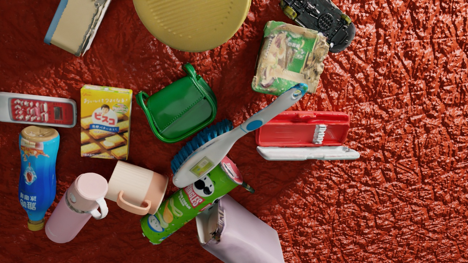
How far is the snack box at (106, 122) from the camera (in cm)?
63.8
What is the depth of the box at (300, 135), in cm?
67.5
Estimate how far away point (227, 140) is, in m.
0.583
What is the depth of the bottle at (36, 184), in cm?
64.8
